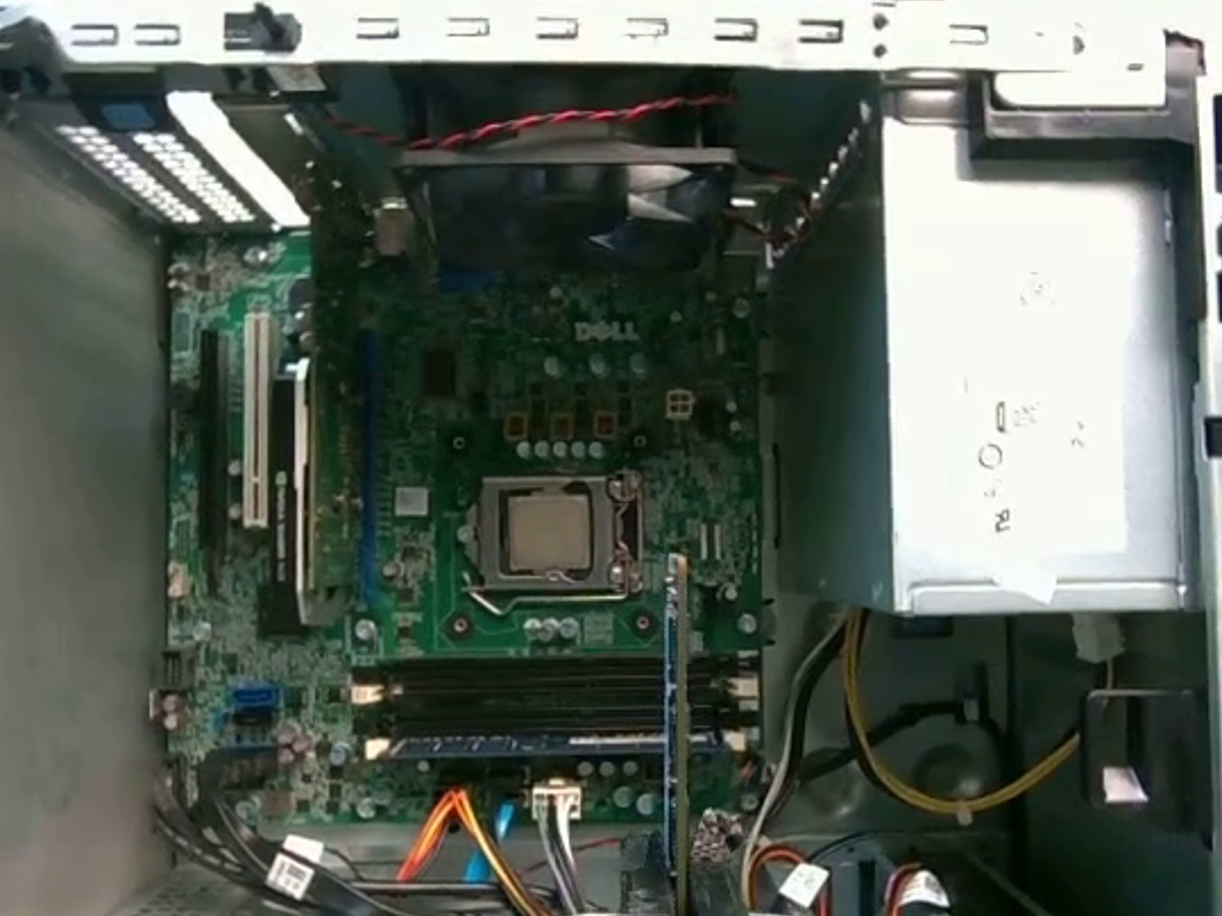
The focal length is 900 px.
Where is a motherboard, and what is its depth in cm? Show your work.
Position in the image: (443, 475)
Opposite edges: (168, 523), (760, 523)
Size in pixels = 760 - 168 = 592 px
Real size: about 24.3 cm
Distance = focal length * real size / size in pixels = 900 * 24.3 / 592 = 36.9 cm
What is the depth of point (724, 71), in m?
0.226
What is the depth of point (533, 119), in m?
0.226
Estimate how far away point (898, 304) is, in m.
0.235
